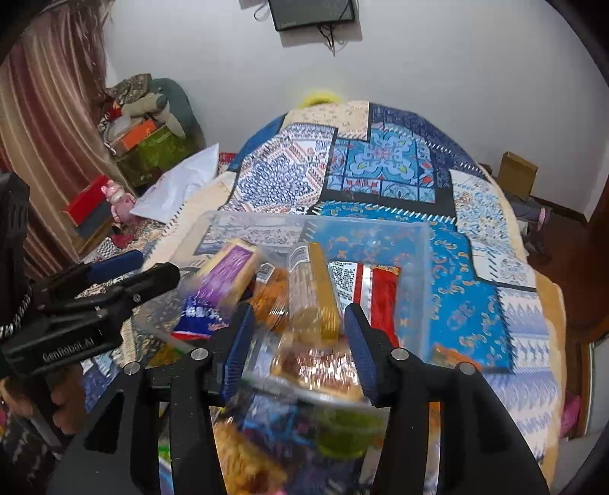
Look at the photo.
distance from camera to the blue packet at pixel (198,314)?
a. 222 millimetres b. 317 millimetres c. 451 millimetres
a
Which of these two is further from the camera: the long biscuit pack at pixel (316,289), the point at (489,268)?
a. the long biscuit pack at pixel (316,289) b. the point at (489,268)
b
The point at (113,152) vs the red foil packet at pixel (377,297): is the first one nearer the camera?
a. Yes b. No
b
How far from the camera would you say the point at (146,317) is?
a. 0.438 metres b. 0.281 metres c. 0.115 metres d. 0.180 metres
b
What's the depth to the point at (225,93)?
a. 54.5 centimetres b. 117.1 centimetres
b
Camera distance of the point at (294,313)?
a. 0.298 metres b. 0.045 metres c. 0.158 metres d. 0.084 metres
c
